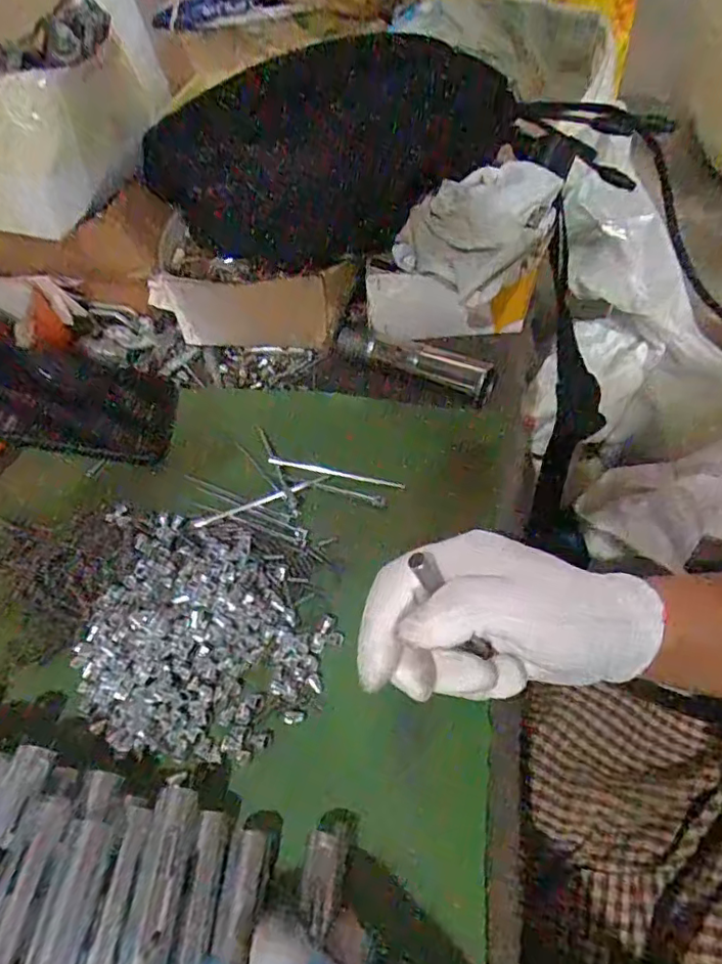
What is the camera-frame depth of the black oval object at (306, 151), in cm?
40.6
